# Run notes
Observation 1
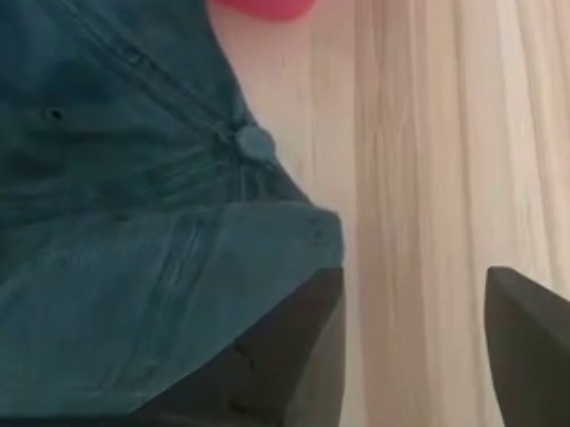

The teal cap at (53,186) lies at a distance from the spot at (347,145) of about 116mm.
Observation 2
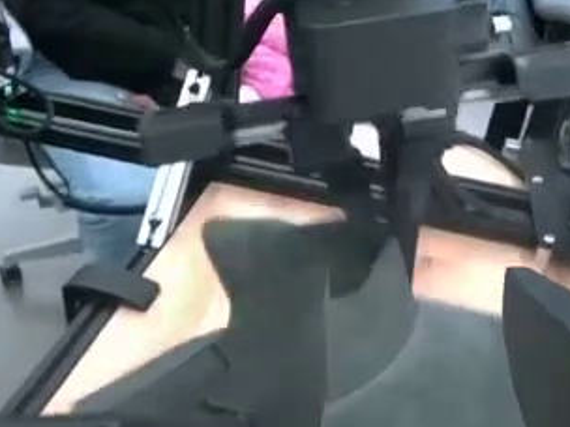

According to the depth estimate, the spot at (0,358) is 1375mm from the camera.
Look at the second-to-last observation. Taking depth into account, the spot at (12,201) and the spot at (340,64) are 141mm apart.
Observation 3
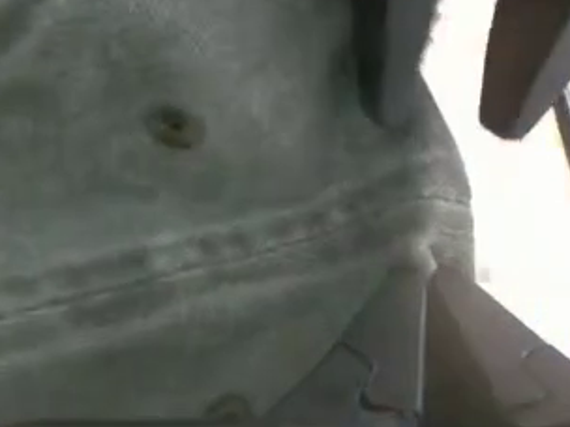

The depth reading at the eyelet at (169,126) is 120mm.
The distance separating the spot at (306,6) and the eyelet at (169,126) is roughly 36mm.
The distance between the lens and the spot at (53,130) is 116mm.
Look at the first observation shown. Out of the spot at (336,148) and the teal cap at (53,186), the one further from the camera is the spot at (336,148).
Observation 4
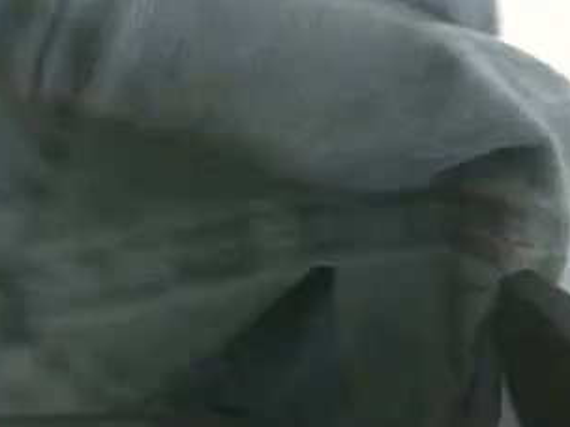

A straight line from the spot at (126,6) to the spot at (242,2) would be 21mm long.
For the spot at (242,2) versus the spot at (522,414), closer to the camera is the spot at (522,414).
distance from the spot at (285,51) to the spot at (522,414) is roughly 73mm
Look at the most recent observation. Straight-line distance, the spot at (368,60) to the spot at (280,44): 16mm.
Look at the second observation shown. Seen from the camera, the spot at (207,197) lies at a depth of 576mm.
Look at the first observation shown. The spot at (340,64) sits 268mm from the camera.
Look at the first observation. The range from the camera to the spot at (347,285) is 252mm.
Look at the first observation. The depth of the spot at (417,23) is 276mm.
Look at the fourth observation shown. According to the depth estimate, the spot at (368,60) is 107mm from the camera.
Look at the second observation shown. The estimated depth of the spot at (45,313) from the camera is 1483mm.
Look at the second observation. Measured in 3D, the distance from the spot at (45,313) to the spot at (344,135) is 1390mm.
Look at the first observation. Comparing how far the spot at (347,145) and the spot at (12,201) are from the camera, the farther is the spot at (347,145).
